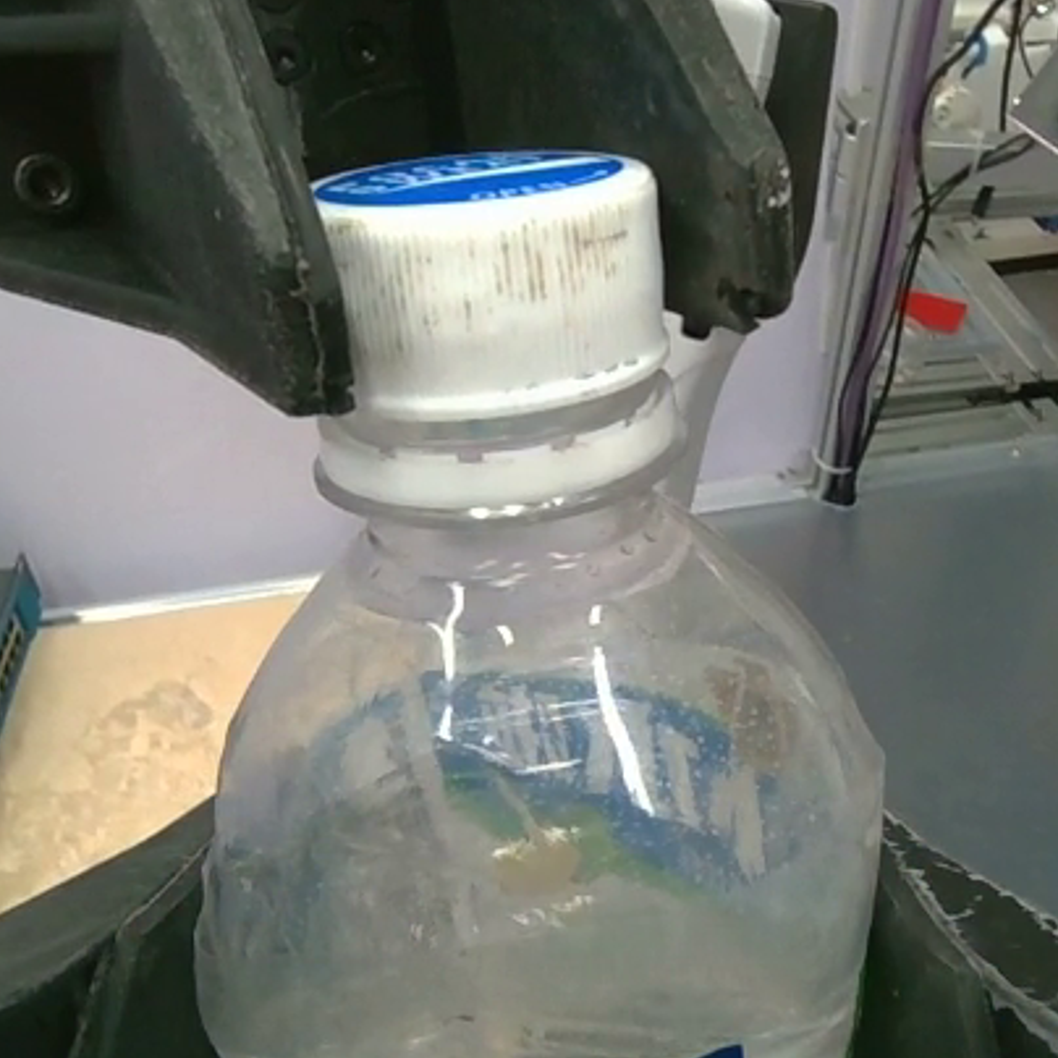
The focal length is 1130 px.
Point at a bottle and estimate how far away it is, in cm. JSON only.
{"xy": [548, 797], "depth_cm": 9.0}
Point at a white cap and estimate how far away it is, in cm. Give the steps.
Pixel: (496, 247)
Endpoints: (349, 332), (663, 326)
Size in the image = sqrt((663 - 349)^2 + (332 - 326)^2) = 314 px
True size: about 2.5 cm
Distance = focal length * true size / size in the image = 1130 * 2.5 / 314 = 9.0 cm
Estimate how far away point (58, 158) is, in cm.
11.8
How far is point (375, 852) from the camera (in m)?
0.092
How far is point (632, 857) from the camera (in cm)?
9.1
